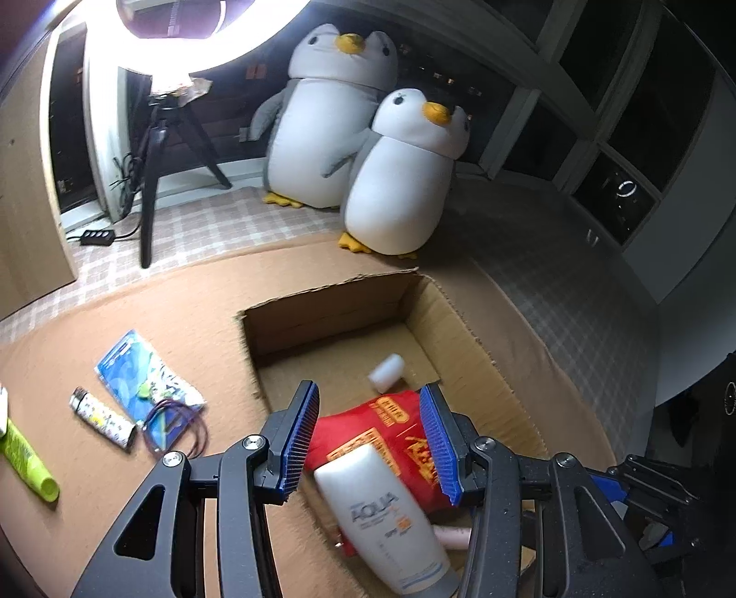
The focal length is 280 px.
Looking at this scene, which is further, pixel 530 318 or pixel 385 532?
pixel 530 318

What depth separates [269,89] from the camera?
0.972ft

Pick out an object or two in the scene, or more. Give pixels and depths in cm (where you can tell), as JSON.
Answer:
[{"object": "tripod", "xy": [152, 152], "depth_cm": 20.2}, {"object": "green tube", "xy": [28, 460]}, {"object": "blue packet", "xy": [147, 382], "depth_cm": 18.0}, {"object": "open cardboard box", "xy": [465, 331], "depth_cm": 23.4}, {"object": "lighter", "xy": [104, 419]}, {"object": "small white bottle", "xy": [387, 367], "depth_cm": 24.1}]

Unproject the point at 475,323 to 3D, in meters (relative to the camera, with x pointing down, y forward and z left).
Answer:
(0.012, 0.332, -0.130)

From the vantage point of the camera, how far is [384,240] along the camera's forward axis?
0.33m

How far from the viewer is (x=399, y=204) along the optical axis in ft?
0.94

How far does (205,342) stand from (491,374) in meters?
0.25

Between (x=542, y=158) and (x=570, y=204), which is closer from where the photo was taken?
(x=542, y=158)

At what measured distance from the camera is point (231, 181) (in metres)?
0.38

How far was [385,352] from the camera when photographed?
26.6cm

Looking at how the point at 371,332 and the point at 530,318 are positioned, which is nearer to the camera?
the point at 371,332

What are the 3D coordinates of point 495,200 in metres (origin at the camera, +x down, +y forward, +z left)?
(-0.289, 0.633, -0.323)

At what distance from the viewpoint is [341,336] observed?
263 millimetres

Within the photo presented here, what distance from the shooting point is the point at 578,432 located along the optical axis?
273 millimetres

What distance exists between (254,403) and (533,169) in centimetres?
123.5

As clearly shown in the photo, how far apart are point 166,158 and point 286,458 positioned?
0.48 meters

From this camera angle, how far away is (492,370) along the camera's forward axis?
0.22 meters

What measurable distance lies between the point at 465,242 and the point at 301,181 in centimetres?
27.9
